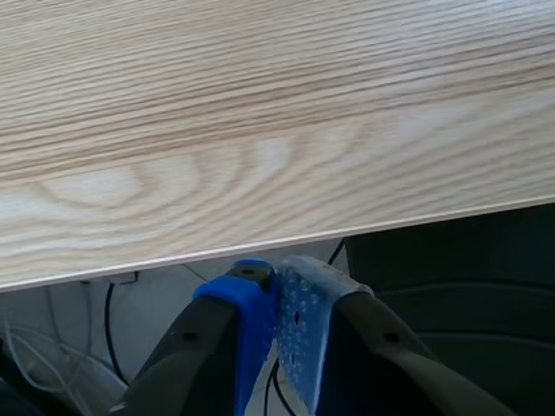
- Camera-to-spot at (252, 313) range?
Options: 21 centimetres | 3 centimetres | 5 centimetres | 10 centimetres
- 10 centimetres
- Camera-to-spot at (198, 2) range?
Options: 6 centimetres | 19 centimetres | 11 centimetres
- 19 centimetres
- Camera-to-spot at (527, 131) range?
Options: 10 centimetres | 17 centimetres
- 17 centimetres
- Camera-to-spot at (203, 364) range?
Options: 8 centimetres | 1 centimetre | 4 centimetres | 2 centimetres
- 8 centimetres
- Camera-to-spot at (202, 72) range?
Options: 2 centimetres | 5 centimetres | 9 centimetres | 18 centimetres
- 18 centimetres
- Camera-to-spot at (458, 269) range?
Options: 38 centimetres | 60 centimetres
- 38 centimetres
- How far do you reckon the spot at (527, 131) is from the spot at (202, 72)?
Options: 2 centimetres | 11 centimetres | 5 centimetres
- 11 centimetres
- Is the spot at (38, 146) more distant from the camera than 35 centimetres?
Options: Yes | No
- No
